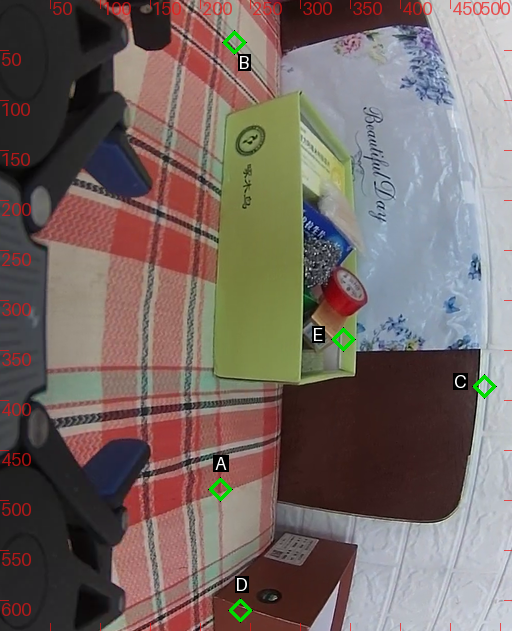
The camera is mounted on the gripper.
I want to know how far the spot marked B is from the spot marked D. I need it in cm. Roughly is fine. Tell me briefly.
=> Roughly 65 cm in a straight line.
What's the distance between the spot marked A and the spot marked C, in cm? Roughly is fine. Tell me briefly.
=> Roughly 32 cm in a straight line.
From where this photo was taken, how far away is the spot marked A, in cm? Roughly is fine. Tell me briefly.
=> I'd estimate 35 cm.
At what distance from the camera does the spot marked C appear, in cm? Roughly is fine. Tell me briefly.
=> 39 cm, roughly.
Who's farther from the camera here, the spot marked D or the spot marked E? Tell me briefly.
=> That would be the spot marked E.
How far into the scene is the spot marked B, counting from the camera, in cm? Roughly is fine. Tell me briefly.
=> Roughly 38 cm.
